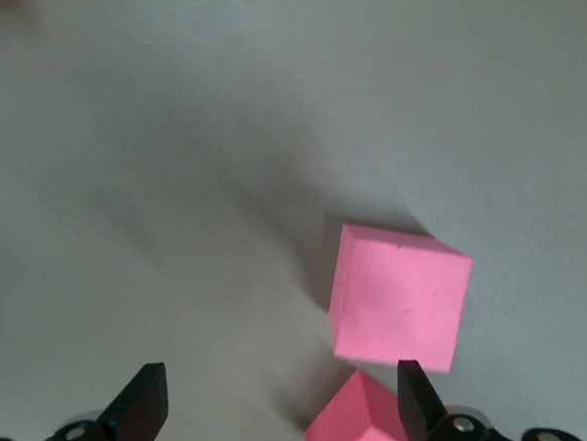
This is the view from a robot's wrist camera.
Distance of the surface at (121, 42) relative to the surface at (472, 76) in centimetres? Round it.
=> The 3D distance between the surface at (472, 76) and the surface at (121, 42) comes to 21 centimetres.
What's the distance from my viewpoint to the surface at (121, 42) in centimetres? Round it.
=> The distance between the lens and the surface at (121, 42) is 24 centimetres.
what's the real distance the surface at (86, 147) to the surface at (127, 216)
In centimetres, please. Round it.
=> The segment joining the surface at (86, 147) and the surface at (127, 216) has a length of 5 centimetres.
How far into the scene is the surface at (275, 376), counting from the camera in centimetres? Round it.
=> The surface at (275, 376) sits 26 centimetres from the camera.
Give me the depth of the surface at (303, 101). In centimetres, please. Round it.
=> The surface at (303, 101) sits 23 centimetres from the camera.
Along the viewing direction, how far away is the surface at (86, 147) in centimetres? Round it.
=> The range from the camera to the surface at (86, 147) is 24 centimetres.
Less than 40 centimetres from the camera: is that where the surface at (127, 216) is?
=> yep
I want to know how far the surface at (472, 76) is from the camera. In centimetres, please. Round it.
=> From the viewpoint of this photo, the surface at (472, 76) is 23 centimetres away.
